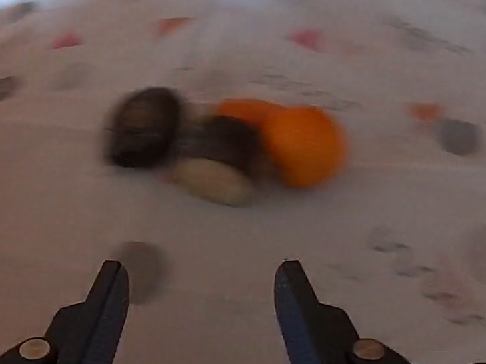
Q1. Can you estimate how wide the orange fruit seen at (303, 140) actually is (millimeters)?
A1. 34 mm or so.

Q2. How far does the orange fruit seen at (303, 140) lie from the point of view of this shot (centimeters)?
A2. Depth: 17.4 cm.

